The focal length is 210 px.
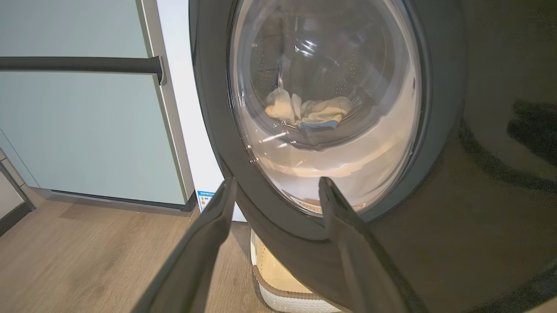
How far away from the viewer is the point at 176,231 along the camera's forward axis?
0.694 metres

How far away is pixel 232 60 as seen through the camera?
1.216 ft

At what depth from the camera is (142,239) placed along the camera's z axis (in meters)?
0.669

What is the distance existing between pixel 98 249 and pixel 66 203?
30.7 cm

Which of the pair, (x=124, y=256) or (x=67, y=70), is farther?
(x=124, y=256)

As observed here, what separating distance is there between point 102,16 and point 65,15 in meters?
0.081

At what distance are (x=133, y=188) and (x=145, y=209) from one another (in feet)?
0.548

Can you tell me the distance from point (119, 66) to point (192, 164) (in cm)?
26.7

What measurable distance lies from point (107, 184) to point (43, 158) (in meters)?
0.202

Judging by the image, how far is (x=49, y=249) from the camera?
62.4 centimetres

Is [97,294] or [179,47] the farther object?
[97,294]

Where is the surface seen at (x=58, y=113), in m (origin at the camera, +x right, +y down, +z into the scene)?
(-0.544, -0.097, 0.503)

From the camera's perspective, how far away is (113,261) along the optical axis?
605 millimetres

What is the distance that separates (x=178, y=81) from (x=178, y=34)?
0.295 feet

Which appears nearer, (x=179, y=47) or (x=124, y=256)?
(x=179, y=47)

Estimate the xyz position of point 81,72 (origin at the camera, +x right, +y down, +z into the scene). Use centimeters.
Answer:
(-42.1, -17.2, 43.6)

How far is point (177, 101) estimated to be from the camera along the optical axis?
45.8 cm

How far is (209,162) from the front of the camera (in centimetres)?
55.1

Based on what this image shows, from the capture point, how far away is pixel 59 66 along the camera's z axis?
43.5cm

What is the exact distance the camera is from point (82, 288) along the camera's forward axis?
539 mm

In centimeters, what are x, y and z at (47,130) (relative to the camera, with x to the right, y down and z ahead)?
(-61.6, -5.9, 53.8)
